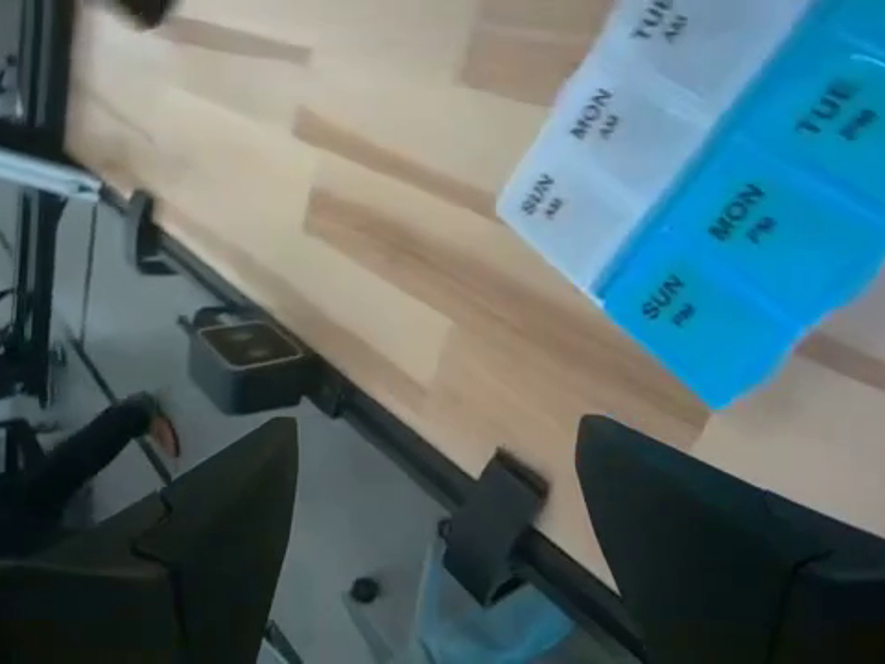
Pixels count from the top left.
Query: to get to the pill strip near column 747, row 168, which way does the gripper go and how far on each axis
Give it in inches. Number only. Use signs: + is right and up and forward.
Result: 3.0, 1.7, 1.9
